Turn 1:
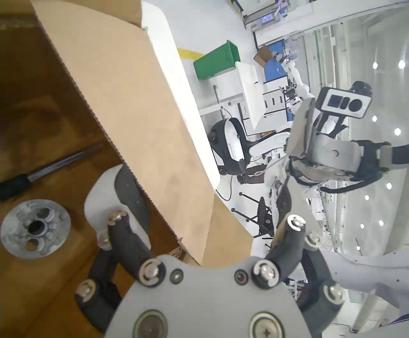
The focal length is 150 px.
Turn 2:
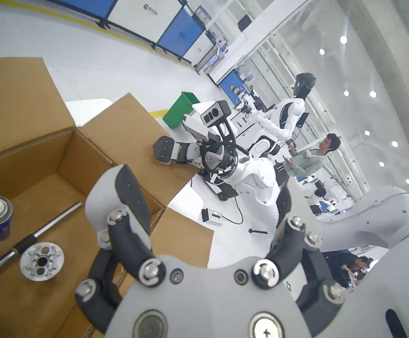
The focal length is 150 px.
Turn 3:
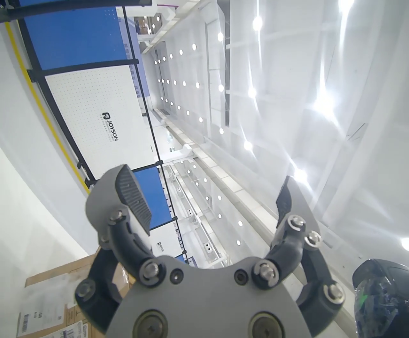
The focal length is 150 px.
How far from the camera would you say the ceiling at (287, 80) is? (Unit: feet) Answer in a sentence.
The distance from the camera to the ceiling at (287, 80) is 12.1 feet.
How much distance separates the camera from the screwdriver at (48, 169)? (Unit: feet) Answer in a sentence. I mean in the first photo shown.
The screwdriver at (48, 169) sits 0.6 feet from the camera.
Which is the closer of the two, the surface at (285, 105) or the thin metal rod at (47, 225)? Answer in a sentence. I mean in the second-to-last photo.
Looking at the surface at (285, 105) and the thin metal rod at (47, 225), the camera sits closer to the thin metal rod at (47, 225).
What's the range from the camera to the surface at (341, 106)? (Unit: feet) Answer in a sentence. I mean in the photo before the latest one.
The estimated depth of the surface at (341, 106) from the camera is 15.2 feet.
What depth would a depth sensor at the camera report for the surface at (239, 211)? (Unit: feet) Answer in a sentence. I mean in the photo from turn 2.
Along the camera's viewing axis, the surface at (239, 211) is 7.3 feet out.
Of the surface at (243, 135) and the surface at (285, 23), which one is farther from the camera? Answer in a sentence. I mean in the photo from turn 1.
When the surface at (285, 23) and the surface at (243, 135) are compared by camera distance, the farther is the surface at (285, 23).
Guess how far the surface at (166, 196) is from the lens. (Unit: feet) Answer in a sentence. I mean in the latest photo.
The camera sees the surface at (166, 196) at a depth of 10.3 feet.
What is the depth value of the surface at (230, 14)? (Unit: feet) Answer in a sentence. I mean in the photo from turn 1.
The distance from the camera to the surface at (230, 14) is 10.3 feet.
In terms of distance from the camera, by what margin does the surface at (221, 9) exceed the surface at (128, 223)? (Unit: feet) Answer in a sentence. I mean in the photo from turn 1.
The additional distance from the camera to the surface at (221, 9), beyond the surface at (128, 223), is 8.9 feet.
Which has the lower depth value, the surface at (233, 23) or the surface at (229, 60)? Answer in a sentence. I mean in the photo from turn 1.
Comparing the surface at (233, 23) and the surface at (229, 60), the smaller distance from the camera belongs to the surface at (229, 60).
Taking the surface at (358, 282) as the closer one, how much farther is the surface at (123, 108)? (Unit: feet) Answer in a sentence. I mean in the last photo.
The extra depth of the surface at (123, 108) over the surface at (358, 282) is 5.5 feet.
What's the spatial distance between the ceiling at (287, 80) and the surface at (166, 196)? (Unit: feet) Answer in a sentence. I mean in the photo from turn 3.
The Euclidean distance from the ceiling at (287, 80) to the surface at (166, 196) measures 12.9 feet.
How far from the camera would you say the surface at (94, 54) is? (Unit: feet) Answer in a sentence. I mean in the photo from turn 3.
From the lens, the surface at (94, 54) is about 5.5 feet away.
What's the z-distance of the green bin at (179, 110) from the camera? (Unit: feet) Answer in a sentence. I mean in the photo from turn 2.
The green bin at (179, 110) lies at roughly 6.2 feet from the camera.
